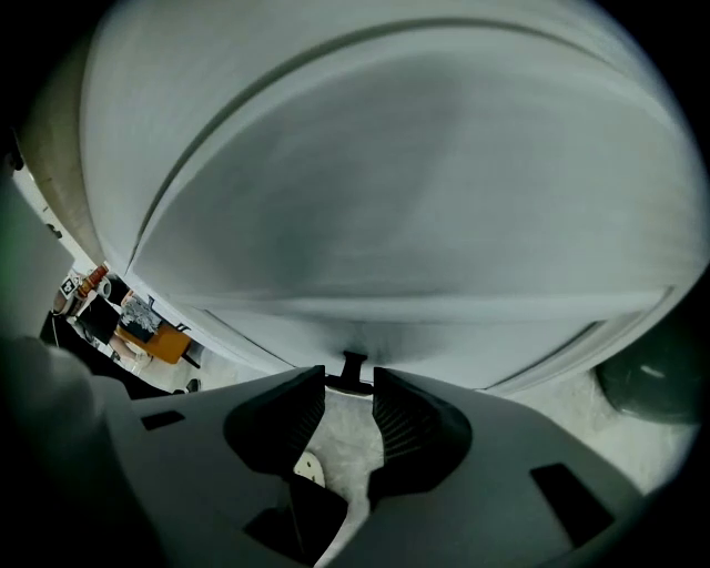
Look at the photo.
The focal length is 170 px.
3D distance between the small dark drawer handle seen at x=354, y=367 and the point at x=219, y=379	103.8cm
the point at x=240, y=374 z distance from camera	68.6cm
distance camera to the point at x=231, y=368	71.8cm
